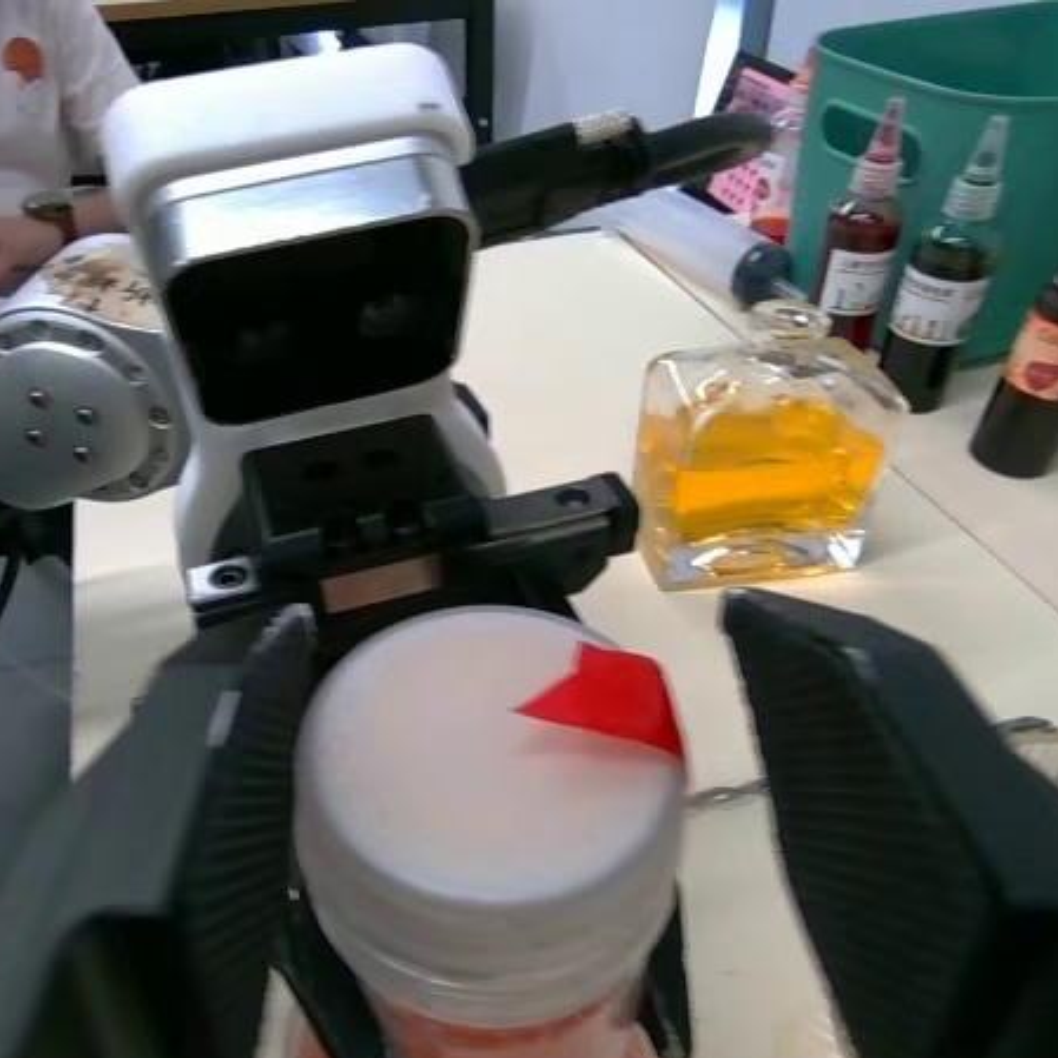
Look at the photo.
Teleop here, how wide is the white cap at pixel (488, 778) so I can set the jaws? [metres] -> 0.038 m
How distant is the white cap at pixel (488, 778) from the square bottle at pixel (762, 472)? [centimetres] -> 31.3 cm
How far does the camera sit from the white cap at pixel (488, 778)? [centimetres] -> 9.0 cm
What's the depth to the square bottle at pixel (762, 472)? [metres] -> 0.371 m
